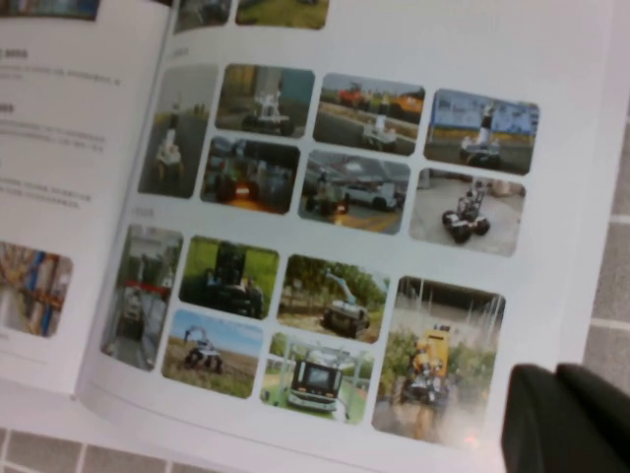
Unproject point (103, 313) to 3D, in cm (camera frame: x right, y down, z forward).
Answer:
(-9.6, 3.0, 27.5)

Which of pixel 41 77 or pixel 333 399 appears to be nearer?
pixel 333 399

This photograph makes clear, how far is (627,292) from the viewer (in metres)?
0.221

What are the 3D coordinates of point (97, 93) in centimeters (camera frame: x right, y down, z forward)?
(-10.4, -7.6, 29.2)

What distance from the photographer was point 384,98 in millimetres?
235

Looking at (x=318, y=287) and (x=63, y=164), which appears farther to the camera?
(x=63, y=164)

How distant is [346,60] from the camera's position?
0.239m

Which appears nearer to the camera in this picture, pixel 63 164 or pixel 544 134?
pixel 544 134

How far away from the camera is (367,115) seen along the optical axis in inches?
9.25

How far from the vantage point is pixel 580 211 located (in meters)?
0.226

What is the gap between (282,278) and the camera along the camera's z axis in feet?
0.762

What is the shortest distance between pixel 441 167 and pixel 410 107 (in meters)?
0.026

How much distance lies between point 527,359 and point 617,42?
127mm

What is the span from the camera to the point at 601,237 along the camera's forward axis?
225 mm

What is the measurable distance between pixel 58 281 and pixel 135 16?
13.4 centimetres

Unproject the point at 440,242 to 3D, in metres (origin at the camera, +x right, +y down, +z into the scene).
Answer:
(0.048, -0.002, 0.227)

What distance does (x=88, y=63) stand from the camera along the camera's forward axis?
0.965 feet

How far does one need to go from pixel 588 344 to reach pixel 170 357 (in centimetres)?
16.0

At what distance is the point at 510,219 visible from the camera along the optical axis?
22.7cm

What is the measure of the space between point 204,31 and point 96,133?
7.4 centimetres

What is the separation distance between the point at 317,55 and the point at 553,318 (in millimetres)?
137
